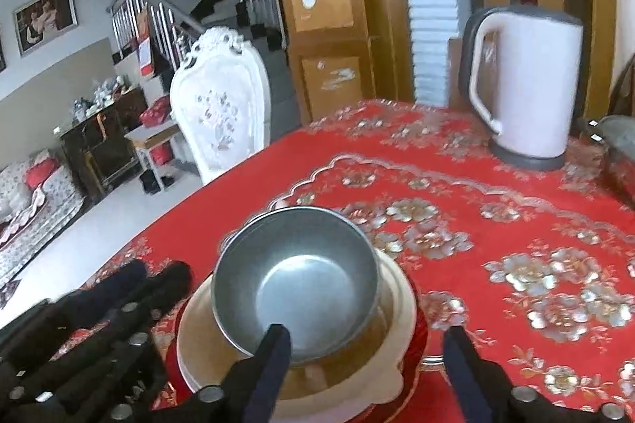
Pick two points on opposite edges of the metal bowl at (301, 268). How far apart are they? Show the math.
Real size: about 10.2 cm
Edge pixels: (213, 312), (376, 258)
Size in pixels = sqrt((376 - 213)^2 + (312 - 258)^2) = 172 px
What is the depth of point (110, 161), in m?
2.396
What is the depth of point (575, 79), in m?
0.353
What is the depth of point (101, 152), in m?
2.268
